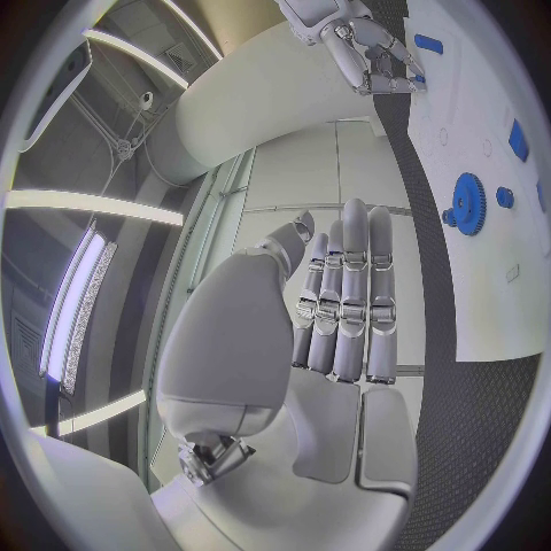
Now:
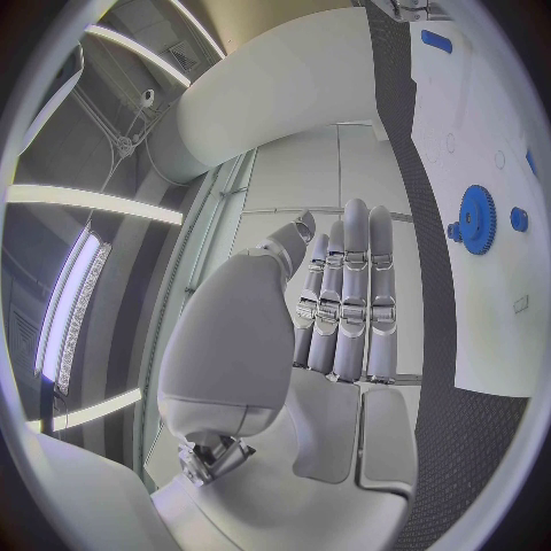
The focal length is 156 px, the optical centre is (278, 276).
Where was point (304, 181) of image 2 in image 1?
[304, 179]
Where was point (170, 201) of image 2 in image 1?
[170, 202]
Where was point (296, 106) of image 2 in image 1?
[294, 104]
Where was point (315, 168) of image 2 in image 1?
[313, 165]
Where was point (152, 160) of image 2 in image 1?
[151, 162]
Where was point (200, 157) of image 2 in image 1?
[199, 158]
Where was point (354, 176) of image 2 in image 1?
[352, 172]
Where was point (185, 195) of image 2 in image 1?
[185, 196]
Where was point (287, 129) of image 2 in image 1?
[285, 127]
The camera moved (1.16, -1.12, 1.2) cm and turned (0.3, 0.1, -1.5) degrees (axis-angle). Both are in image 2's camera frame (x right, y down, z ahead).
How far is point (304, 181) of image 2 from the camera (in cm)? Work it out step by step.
In image 1: (304, 179)
Lens distortion: too large to triangulate
Depth ≈ 118.9 cm
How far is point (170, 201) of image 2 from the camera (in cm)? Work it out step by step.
In image 1: (170, 202)
Lens distortion: too large to triangulate
Depth ≈ 165.0 cm
